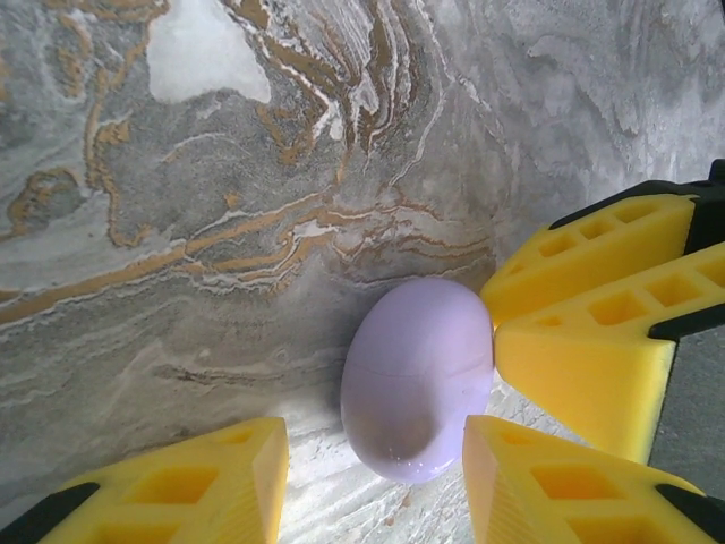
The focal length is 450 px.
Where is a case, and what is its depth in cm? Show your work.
Location: (416, 380)
Edges: (394, 480), (440, 279)
Size in pixels = √((440 - 394)² + (480 - 279)²) = 206 px
Real size ≈ 4.7 cm
Depth = focal length × real size / size in pixels = 450 × 4.7 / 206 = 10.3 cm
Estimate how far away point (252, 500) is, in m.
0.069
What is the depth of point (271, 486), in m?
0.080
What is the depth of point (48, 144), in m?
0.060
